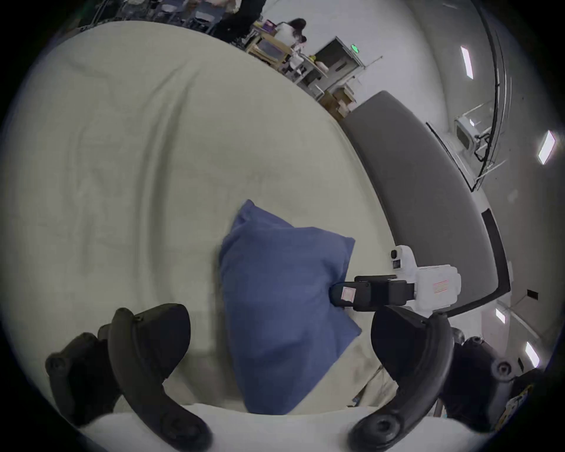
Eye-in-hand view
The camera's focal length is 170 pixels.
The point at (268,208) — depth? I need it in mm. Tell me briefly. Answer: Somewhere near 218 millimetres.
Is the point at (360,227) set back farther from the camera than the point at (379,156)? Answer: No
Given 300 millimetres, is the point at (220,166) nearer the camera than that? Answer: Yes
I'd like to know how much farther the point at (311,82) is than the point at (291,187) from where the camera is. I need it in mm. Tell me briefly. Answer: The gap is 4483 millimetres.
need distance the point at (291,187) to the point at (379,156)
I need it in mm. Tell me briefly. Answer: About 894 millimetres.
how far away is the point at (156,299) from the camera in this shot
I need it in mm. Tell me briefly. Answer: Roughly 92 millimetres.
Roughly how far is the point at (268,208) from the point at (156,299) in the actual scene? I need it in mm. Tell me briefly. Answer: My estimate is 165 millimetres.
